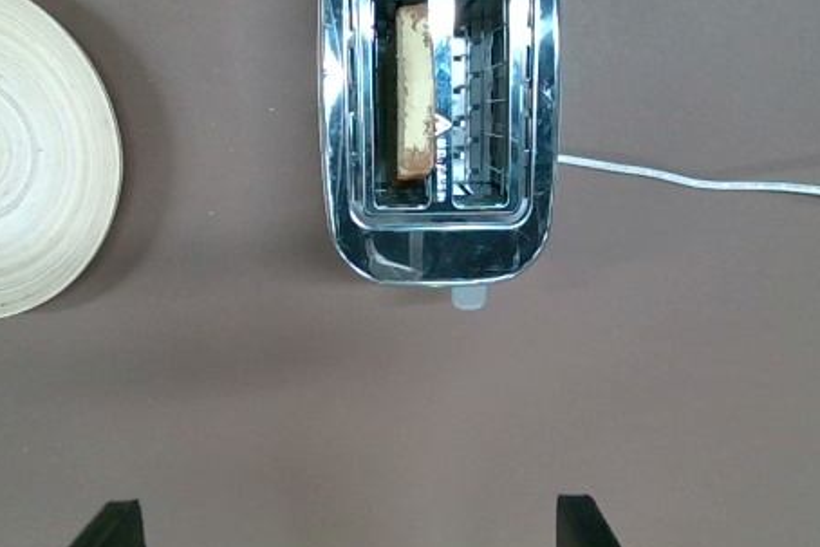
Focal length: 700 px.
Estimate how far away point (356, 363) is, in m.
0.674
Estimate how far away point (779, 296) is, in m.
0.662
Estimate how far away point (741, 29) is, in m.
0.615
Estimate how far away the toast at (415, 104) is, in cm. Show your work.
True size ≈ 10.9 cm
Edge pixels: (415, 6), (415, 179)
Size in the image = 179 - 6 = 173 px
Distance = focal length · true size / size in the image = 700 · 10.9 / 173 = 44.1 cm
